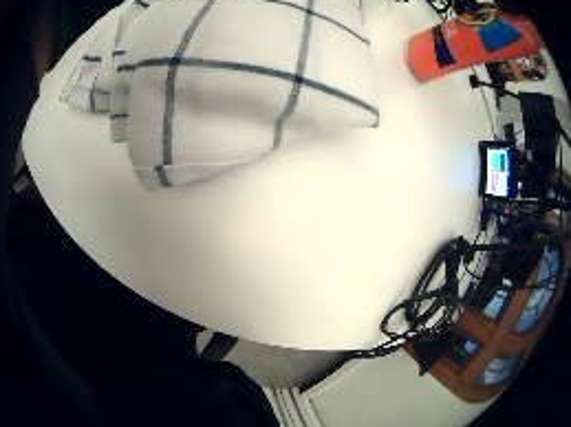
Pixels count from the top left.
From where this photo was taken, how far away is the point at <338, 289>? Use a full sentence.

From the lens, the point at <338, 289> is about 0.142m away.

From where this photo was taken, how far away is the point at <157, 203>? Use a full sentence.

From the lens, the point at <157, 203> is about 0.086m away.

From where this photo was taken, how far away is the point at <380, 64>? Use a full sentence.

From the lens, the point at <380, 64> is about 0.098m away.

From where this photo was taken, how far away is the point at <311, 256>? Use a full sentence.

From the lens, the point at <311, 256> is about 0.124m away.

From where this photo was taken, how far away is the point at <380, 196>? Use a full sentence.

From the lens, the point at <380, 196> is about 0.129m away.

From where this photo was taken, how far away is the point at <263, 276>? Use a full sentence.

From the lens, the point at <263, 276> is about 0.118m away.

